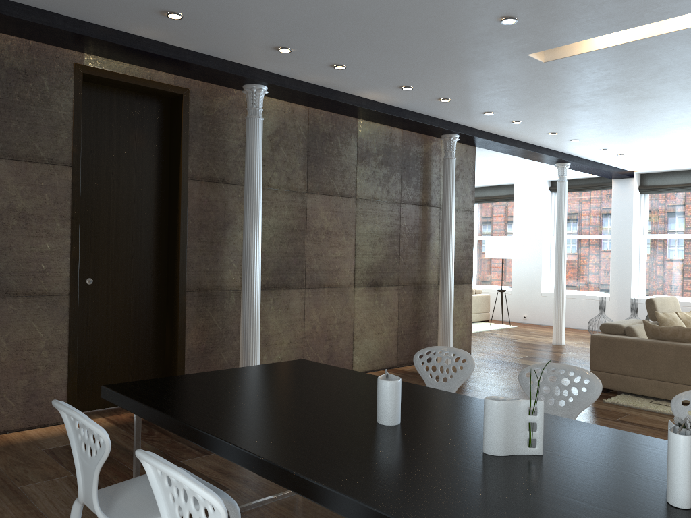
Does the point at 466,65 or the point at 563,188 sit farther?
the point at 563,188

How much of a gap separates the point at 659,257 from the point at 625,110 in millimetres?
5482

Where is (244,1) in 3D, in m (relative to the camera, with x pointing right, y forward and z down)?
(-0.66, 3.90, -1.68)

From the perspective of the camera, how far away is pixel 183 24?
4313 millimetres

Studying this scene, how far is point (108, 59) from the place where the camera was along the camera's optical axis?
4832 millimetres

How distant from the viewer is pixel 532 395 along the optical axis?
303cm

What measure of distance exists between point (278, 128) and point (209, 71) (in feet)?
3.52

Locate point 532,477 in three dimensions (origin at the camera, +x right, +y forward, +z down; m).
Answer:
(0.53, 1.71, 0.63)

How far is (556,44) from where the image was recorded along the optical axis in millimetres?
4547

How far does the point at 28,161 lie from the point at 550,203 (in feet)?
34.4

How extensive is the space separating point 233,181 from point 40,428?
2.63m

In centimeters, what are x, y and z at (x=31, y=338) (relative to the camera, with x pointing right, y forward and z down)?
(-235, 448, 59)

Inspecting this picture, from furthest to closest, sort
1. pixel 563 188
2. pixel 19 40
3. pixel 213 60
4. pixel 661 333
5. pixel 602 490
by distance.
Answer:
pixel 563 188, pixel 661 333, pixel 213 60, pixel 19 40, pixel 602 490

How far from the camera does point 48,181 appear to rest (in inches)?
179

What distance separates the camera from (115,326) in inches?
203

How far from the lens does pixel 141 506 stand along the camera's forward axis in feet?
7.07

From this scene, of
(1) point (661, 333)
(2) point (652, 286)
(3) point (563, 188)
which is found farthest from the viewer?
(2) point (652, 286)

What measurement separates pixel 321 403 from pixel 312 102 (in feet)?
13.6

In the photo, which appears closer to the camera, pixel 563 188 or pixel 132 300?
pixel 132 300

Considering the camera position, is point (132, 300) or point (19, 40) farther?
point (132, 300)

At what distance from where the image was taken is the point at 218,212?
18.2 feet

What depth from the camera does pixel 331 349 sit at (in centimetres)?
655

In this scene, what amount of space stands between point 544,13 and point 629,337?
3517mm
